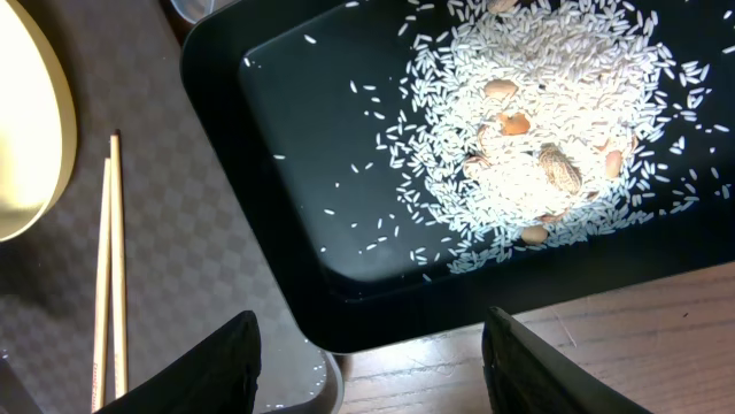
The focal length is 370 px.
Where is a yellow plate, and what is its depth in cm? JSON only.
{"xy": [37, 105], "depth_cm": 24.3}
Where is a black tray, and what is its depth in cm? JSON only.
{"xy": [277, 107], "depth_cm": 21.7}
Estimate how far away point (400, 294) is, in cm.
23.5
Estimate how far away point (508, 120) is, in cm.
19.5
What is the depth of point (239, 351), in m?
0.08
